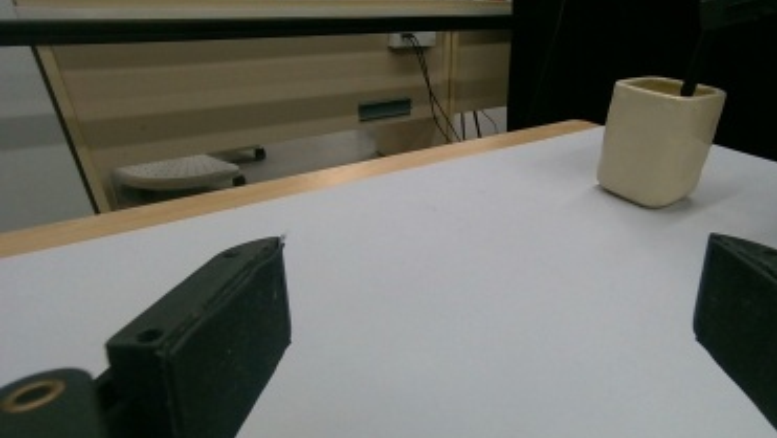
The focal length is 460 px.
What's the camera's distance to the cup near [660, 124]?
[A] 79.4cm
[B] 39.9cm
[B] 39.9cm

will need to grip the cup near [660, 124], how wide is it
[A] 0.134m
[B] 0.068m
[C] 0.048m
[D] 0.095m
[D] 0.095m

